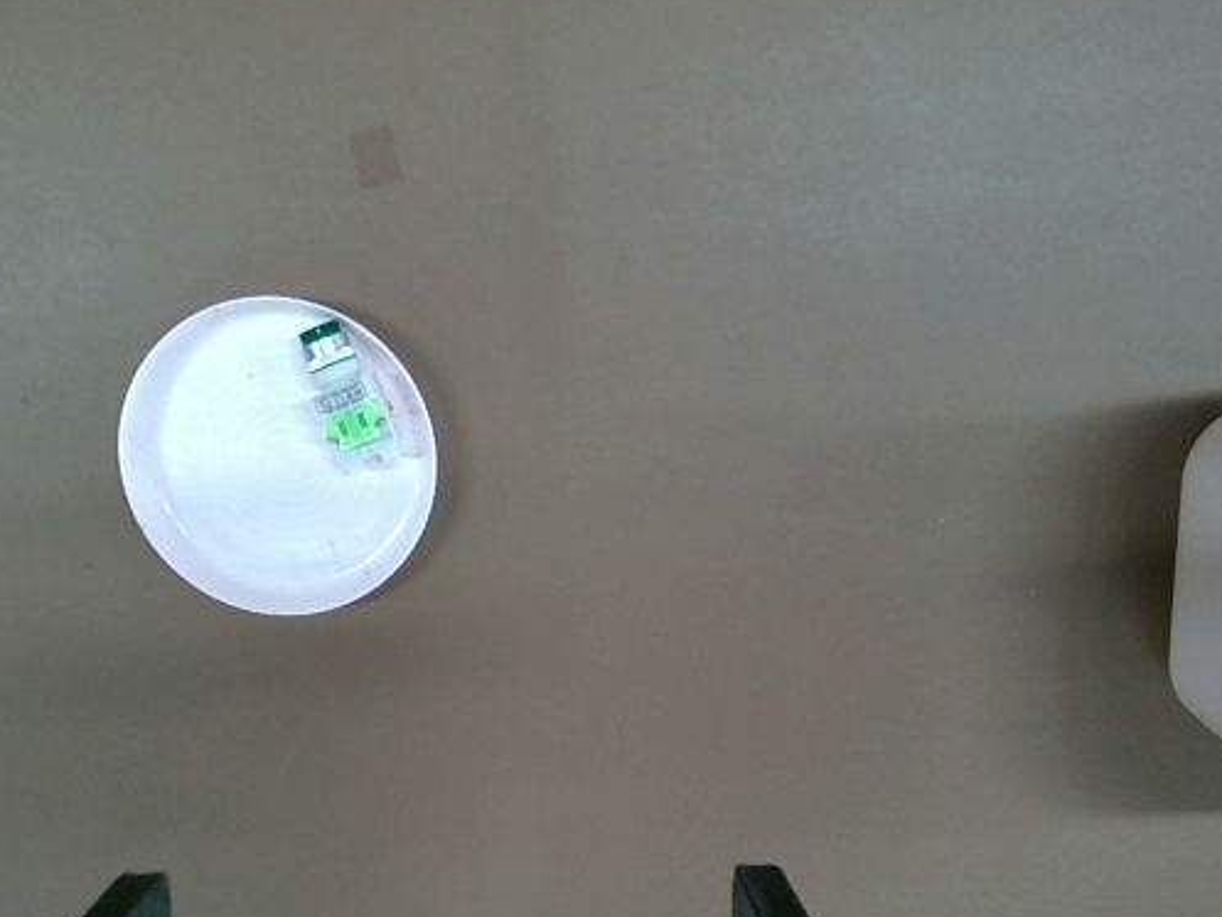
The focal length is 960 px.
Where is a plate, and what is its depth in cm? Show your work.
Location: (242, 492)
Edges: (119, 454), (436, 454)
Size in the image = 436 - 119 = 317 px
Real size ≈ 18.5 cm
Distance from the camera = focal length * real size / size in the image = 960 * 18.5 / 317 = 56.0 cm
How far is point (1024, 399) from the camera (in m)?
0.533
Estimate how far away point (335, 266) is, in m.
0.535
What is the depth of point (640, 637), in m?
0.578
